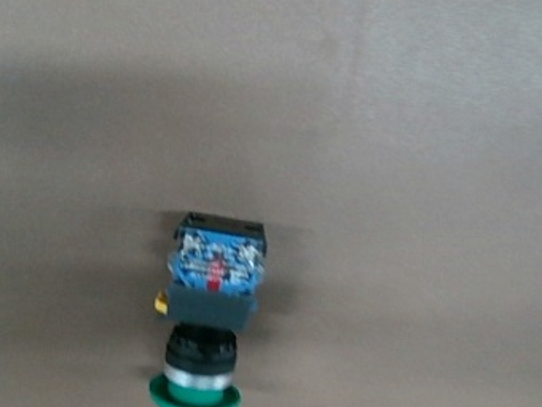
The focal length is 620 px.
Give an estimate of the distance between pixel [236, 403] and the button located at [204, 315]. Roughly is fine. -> 43 mm
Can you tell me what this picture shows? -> A slightly blurry view of an industrial-style push button switch with a green cap, a black collar and a blue body, lying on a plain greyish-brown surface.
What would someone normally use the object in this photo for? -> Switching electrical equipment on or off
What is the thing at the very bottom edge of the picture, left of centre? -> The green cap of a push button
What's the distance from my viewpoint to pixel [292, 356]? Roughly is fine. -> 270 mm
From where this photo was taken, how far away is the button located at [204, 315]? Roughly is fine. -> 237 mm
